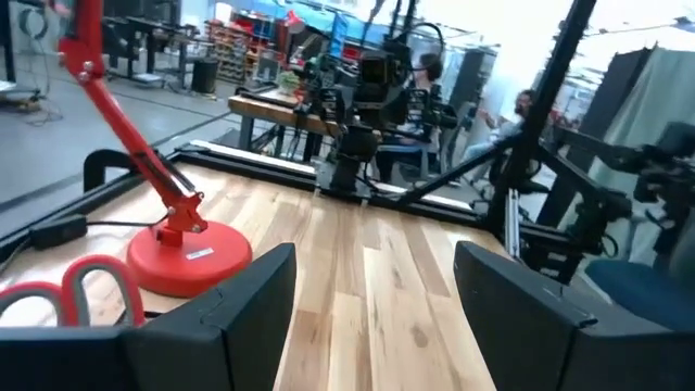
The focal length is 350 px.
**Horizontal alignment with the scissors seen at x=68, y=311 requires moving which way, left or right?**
Left, that's it.

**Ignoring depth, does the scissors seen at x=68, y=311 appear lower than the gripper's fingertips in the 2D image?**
Yes.

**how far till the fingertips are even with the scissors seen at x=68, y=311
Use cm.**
About 6.7 cm along the axis.

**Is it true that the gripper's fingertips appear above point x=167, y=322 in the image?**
Yes.

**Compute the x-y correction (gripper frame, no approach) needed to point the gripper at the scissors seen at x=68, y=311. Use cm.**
Move 17.0 cm left and 7.2 cm down.

